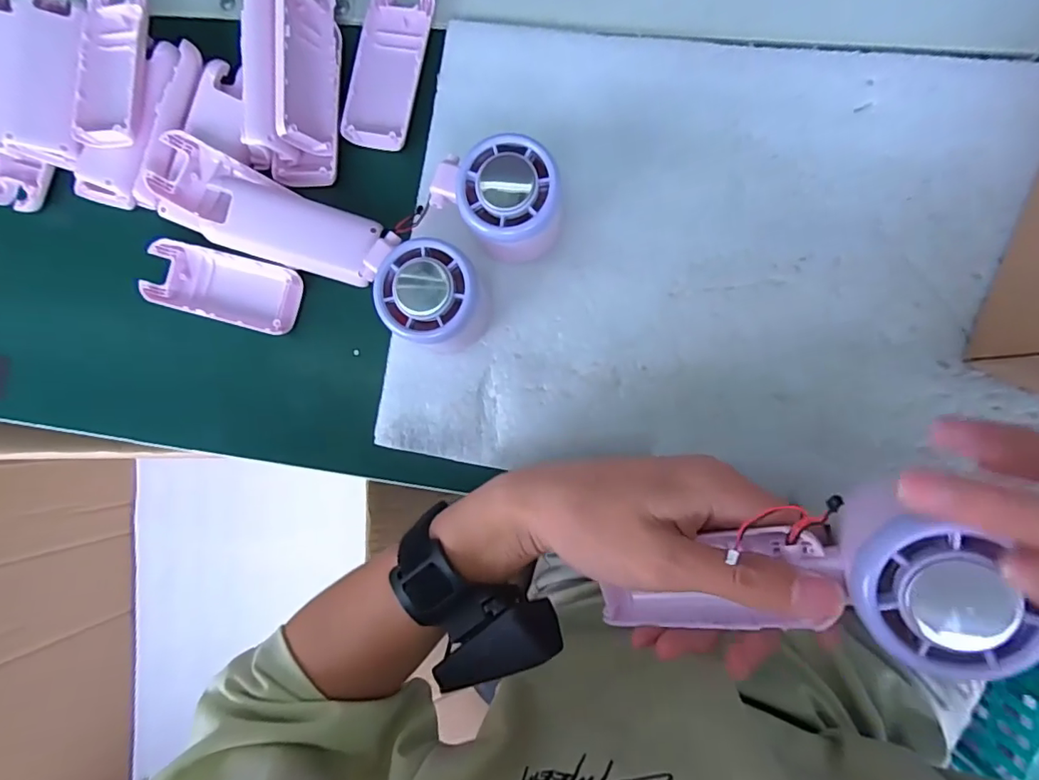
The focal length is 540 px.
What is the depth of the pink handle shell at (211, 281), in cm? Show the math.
Edges: (147, 252), (302, 293)
True size ≈ 10.6 cm
Size in the image = √((302 - 147)² + (293 - 252)²) = 160 px
Distance from the camera = focal length × true size / size in the image = 540 × 10.6 / 160 = 35.8 cm
